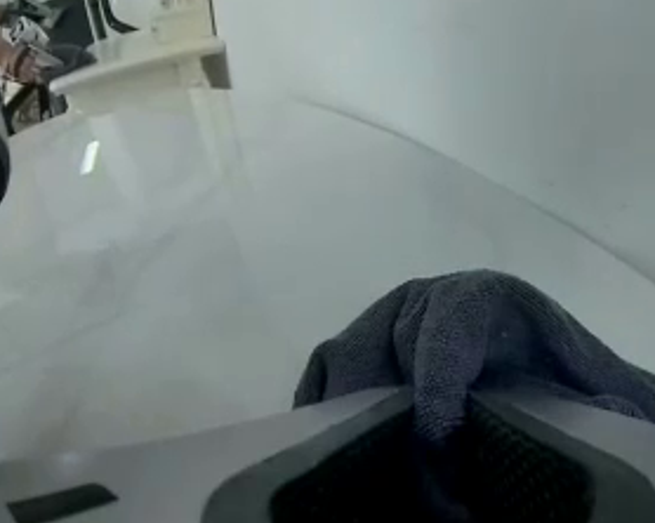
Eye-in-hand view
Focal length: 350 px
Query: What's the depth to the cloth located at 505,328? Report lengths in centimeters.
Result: 9.8 centimeters
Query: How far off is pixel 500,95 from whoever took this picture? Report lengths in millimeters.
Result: 186 millimeters
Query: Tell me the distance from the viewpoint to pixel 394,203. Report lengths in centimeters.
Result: 23.4 centimeters
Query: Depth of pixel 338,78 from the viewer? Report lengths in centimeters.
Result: 37.6 centimeters
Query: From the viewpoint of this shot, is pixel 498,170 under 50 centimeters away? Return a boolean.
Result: true
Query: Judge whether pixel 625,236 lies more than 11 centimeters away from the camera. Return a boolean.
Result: true
